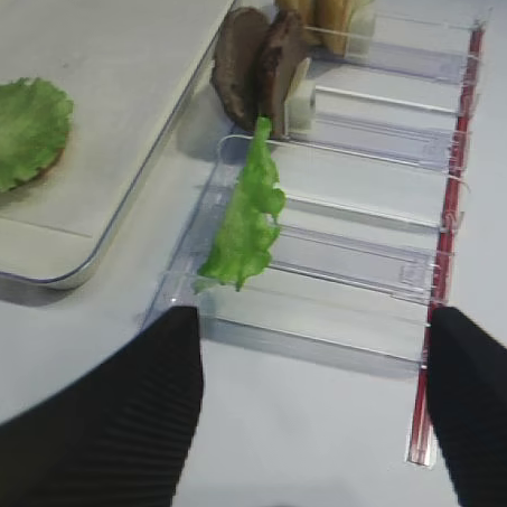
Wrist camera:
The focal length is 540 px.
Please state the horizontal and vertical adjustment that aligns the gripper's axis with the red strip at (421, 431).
Move the gripper 6.1 centimetres to the right and 16.3 centimetres down.
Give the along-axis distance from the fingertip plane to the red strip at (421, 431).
14.7 centimetres more.
